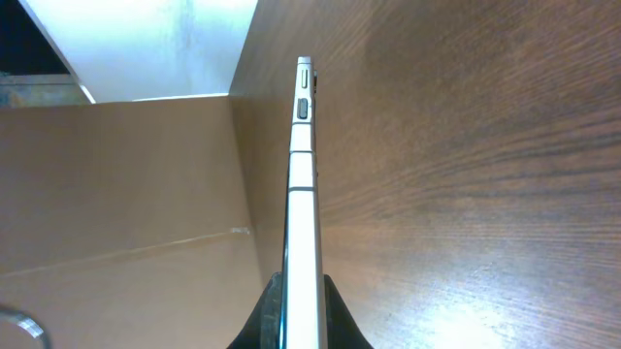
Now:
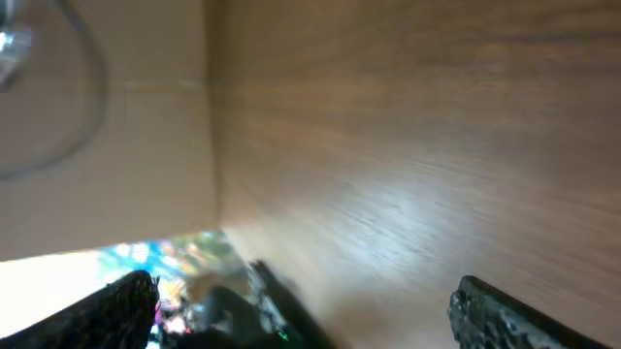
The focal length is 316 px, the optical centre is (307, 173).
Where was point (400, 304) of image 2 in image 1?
out of view
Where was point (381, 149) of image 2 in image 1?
[408, 281]
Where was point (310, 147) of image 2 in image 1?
[348, 281]
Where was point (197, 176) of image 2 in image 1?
[248, 316]
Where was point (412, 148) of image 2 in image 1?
[432, 279]
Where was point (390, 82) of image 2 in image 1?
[400, 225]
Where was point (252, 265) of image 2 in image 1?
out of view
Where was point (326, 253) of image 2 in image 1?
out of view
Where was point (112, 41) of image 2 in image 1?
[170, 206]
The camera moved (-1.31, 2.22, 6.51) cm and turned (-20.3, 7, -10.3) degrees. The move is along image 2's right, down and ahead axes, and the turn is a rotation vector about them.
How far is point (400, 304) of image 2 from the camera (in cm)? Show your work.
Match in image 1: out of view, so can't triangulate
Depth ≈ 25.7 cm
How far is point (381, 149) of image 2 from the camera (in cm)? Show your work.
Match in image 1: (408, 281)
Lens distortion: small
Corrected for the turn = (408, 281) rotated by (20.3, -7, 10.3) degrees = (353, 176)
Parallax in x = 353 - 381 = -28 px
Pixels from centre = 353 - 307 = 46 px
Depth = (focal length × move right - pixels from centre × move ahead) / parallax = (316 × (-1.31) - 46 × 6.51) / (-28) = (-413.96 - 299.46) / (-28) = -713.42 / (-28) = 25.5 cm
